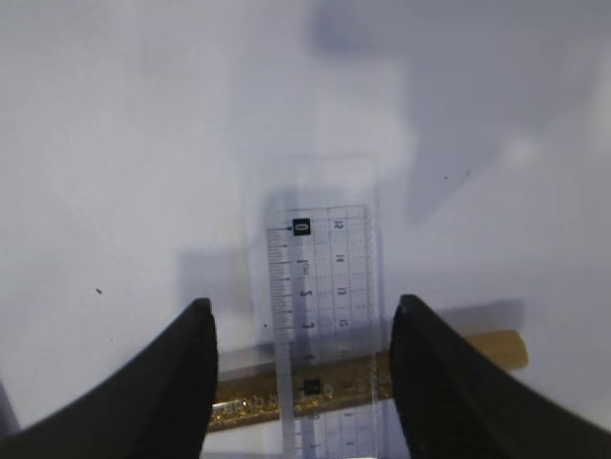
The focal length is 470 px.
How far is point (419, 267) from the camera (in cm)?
15.5
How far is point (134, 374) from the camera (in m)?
0.082
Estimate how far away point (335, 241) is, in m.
0.151
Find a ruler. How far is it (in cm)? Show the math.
Position in the image: (326, 319)
Edge pixels: (274, 337), (376, 329)
Span in the image = √((376 − 274)² + (337 − 329)²) = 102 px
Actual span ≈ 3.4 cm
Distance = focal length × actual span ÷ span in the image = 470 × 3.4 ÷ 102 = 15.7 cm
